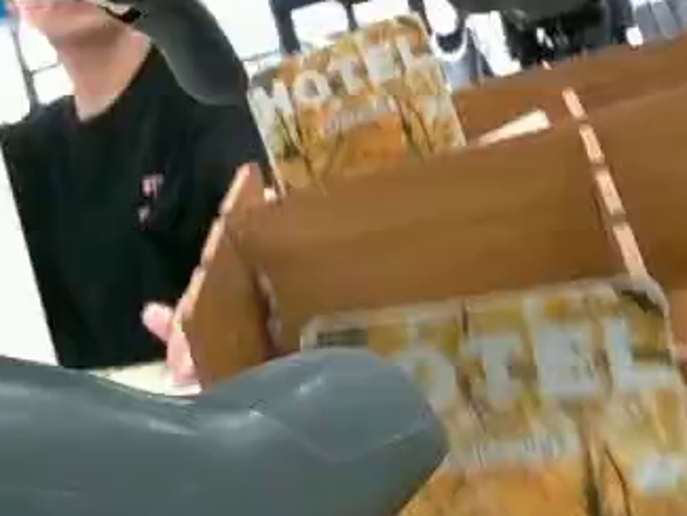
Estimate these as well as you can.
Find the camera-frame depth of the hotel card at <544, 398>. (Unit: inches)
It's roughly 5.2 inches from the lens.
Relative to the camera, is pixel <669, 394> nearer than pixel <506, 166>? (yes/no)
yes
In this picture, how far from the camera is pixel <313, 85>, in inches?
The depth is 10.1 inches.
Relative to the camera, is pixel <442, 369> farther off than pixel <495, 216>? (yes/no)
no
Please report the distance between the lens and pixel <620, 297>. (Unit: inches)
I'd say 5.0 inches.
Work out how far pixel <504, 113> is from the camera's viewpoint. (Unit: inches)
It's roughly 10.9 inches from the lens.
